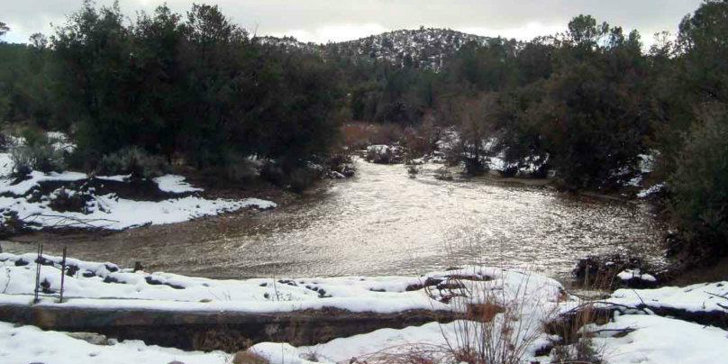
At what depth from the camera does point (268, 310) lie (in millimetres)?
7002

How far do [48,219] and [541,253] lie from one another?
14.1 m

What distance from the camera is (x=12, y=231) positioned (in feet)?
55.9

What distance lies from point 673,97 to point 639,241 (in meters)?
8.57

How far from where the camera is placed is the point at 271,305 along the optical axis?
711 centimetres

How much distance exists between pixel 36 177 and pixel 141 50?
6238 millimetres

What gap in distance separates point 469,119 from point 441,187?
319 inches

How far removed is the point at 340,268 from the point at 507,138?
21761 mm

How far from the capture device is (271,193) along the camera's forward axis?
81.2ft

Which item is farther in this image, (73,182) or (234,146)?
(234,146)

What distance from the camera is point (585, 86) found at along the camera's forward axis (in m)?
28.5

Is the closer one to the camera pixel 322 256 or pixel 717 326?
pixel 717 326

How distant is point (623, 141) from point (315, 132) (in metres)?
14.3

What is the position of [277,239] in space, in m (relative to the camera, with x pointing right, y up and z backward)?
(-2.43, -1.62, -17.34)

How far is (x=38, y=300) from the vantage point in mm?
6858

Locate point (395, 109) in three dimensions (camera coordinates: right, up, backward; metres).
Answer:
(3.01, 6.97, -58.41)

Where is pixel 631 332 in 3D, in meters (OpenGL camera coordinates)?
(3.00, -1.68, -6.68)

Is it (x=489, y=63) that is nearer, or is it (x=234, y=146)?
(x=234, y=146)

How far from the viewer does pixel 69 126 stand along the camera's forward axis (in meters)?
29.3

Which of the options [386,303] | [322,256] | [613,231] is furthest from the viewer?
[613,231]

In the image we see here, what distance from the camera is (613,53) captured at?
104 ft

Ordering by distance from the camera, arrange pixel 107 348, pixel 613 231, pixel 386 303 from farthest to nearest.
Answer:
pixel 613 231 → pixel 386 303 → pixel 107 348

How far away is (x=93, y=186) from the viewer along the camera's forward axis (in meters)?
20.5
